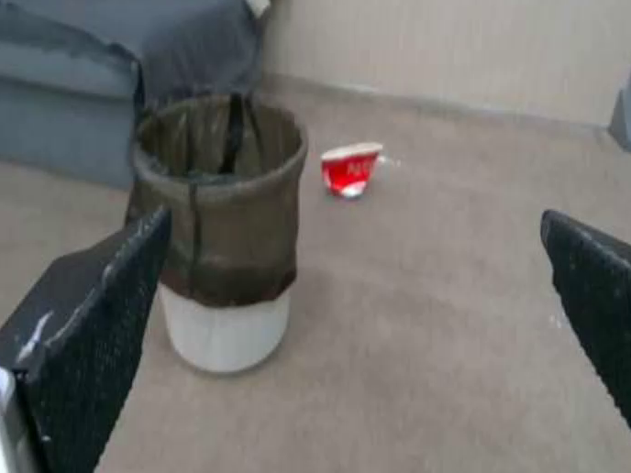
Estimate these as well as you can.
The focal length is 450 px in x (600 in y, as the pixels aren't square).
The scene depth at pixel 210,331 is 0.605 m.
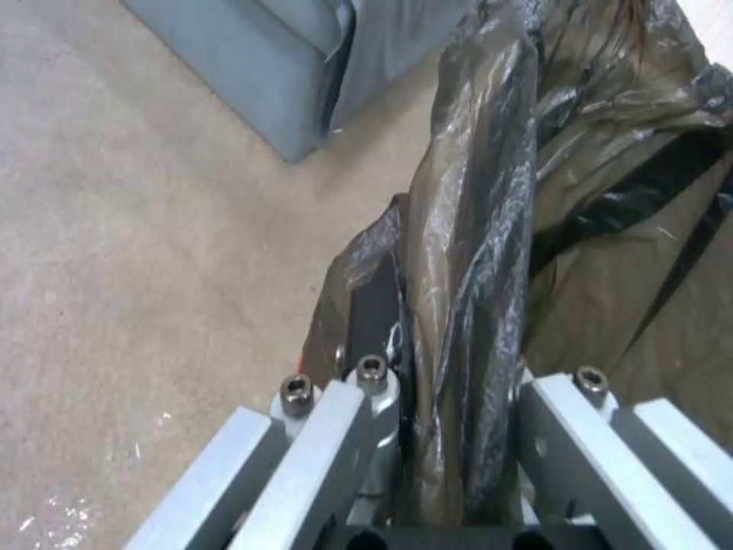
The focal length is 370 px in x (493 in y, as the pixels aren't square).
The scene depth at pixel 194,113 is 0.555 m.
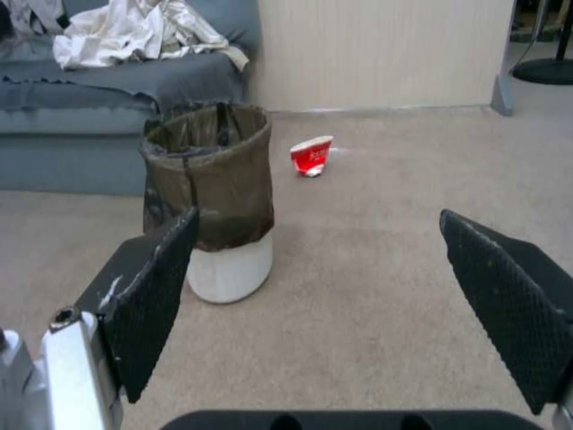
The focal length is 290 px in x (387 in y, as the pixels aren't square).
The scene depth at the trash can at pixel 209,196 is 0.476 m.
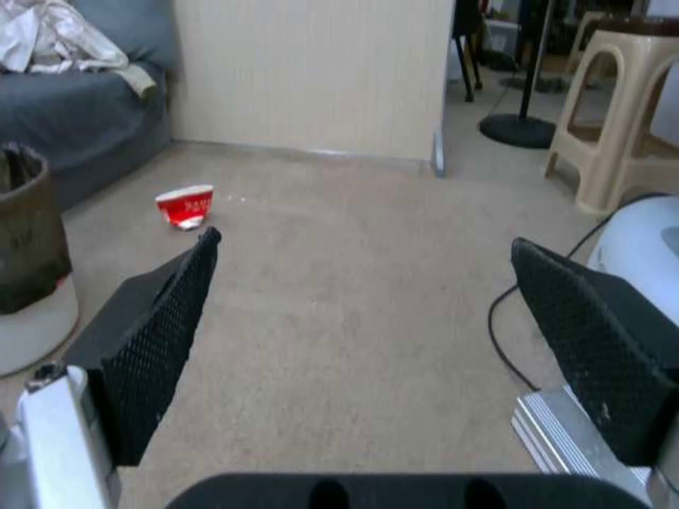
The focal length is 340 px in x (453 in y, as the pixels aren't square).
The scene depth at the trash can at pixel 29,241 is 0.590 m.
